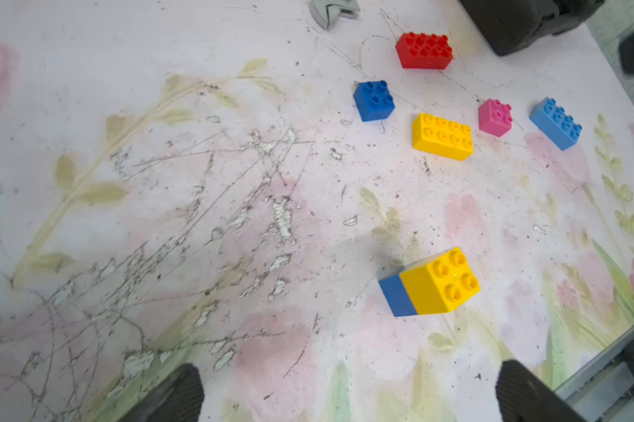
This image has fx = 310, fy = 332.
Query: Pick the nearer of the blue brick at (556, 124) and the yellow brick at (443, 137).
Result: the yellow brick
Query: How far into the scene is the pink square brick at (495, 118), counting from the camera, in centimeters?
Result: 36.5 centimeters
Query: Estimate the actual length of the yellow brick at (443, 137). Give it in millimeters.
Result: 68 millimeters
